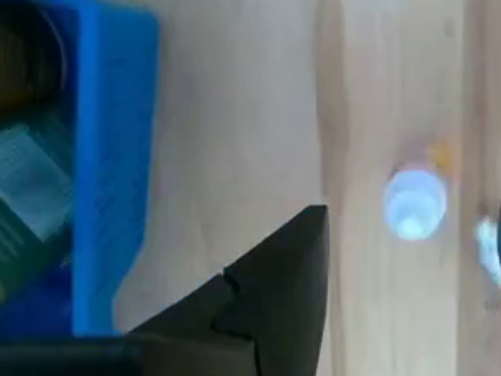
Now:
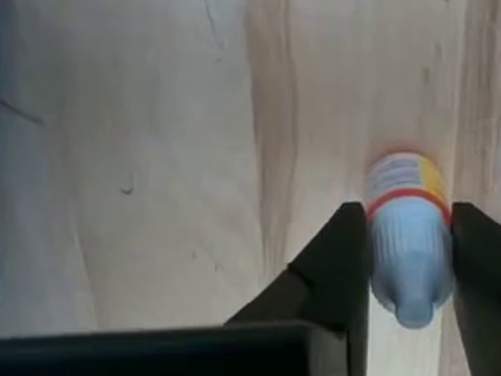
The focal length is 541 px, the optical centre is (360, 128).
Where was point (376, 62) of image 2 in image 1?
[402, 78]
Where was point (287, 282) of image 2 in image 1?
on the gripper
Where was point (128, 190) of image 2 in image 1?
[234, 170]
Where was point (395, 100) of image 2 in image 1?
[416, 105]
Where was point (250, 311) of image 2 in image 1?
on the gripper
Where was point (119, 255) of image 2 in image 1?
[225, 218]
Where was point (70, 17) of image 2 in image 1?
[203, 51]
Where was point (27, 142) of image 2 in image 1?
[170, 135]
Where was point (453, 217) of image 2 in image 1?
on the gripper
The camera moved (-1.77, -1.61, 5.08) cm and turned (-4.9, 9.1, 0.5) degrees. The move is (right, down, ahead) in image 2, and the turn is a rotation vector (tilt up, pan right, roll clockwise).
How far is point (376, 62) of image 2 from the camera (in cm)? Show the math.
In image 1: (402, 78)
Lens distortion: small
With the camera's turn undone = (402, 78) rotated by (4.9, -9.1, -0.5) degrees = (315, 31)
Shift in x = 315 − 376 = -61 px
Pixels from centre = 315 − 360 = -45 px
Depth = (focal length × move right − pixels from centre × move ahead) / shift = (541 × (-1.77) − (-45) × 5.08) / (-61) = (-957.57 − (-228.6)) / (-61) = -728.97 / (-61) = 12.0 cm
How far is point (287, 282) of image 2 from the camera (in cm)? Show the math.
In image 1: it moves with the camera, so can't triangulate
Depth ≈ 7.2 cm
